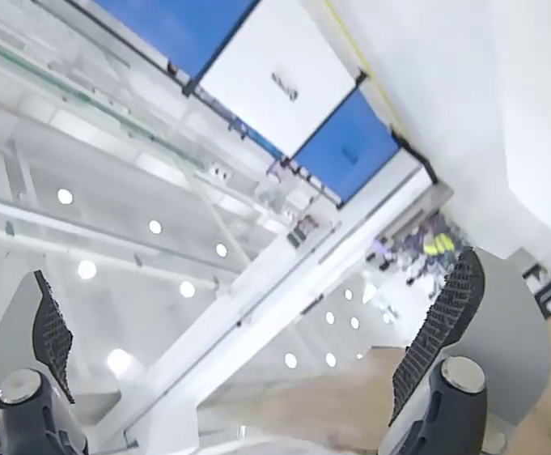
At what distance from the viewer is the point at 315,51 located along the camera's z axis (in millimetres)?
3375

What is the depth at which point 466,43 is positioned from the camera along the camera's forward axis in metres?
1.850

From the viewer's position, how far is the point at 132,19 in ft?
8.089

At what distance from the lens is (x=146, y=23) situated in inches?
99.53

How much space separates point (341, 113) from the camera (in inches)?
155.17

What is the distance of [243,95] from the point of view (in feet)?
10.785

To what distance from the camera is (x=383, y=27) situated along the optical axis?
7.950 feet

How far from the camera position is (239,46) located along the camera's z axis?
299.9 cm

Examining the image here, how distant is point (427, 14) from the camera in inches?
74.85
